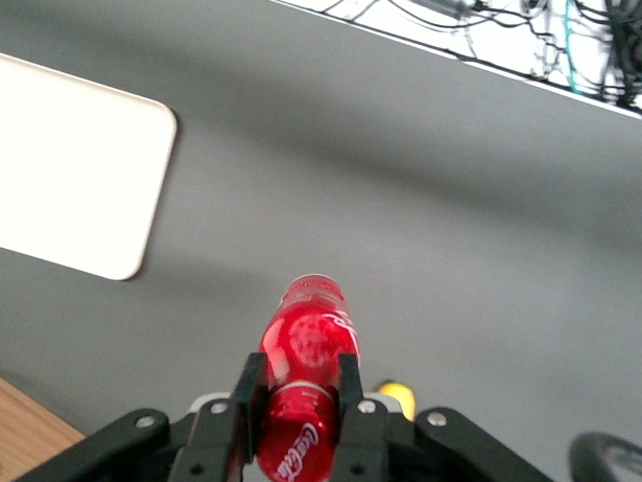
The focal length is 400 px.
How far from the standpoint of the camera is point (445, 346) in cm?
61.7

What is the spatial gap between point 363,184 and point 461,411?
15.17 inches

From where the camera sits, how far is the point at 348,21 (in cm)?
57.2

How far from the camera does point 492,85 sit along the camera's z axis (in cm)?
58.4

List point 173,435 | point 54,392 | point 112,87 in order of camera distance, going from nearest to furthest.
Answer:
point 173,435 → point 112,87 → point 54,392

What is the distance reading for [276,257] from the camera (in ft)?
1.968

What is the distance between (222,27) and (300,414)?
58.7 centimetres

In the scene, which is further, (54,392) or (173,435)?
(54,392)

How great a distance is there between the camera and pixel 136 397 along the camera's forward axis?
61.4cm

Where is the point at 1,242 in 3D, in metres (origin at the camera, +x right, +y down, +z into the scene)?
(-0.471, 0.002, 0.588)

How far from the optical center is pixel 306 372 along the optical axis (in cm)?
14.9

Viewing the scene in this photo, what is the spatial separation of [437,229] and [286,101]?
0.955ft

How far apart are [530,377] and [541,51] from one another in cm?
49.3

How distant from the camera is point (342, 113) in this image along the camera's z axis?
1.913ft

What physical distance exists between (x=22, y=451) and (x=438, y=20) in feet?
2.711

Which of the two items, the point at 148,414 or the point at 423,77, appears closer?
the point at 148,414

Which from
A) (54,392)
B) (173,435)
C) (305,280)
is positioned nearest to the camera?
(173,435)

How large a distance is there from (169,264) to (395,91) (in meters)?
0.417

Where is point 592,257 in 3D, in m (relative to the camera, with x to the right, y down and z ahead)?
(0.416, 0.026, 0.610)

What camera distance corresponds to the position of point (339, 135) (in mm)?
586

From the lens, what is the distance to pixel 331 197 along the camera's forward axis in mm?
593

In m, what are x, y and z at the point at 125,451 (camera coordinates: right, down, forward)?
(-0.046, 0.050, 0.095)
